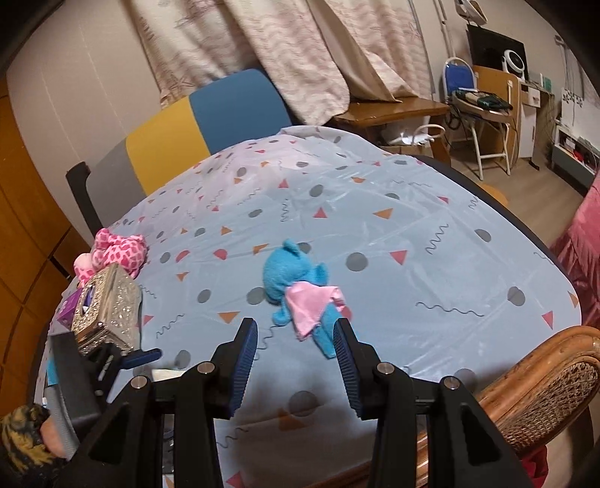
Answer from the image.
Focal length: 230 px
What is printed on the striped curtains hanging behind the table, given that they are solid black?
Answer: The curtains are not black; they are a pale cream colour with a wavy pattern.
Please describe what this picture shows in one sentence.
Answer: A black two-fingered gripper is positioned over a table with a patterned cloth, on which a plush toy and several other items lie in a furnished room.
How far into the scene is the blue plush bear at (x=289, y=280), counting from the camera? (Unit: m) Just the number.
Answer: 0.264
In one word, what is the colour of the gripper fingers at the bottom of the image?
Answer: Black
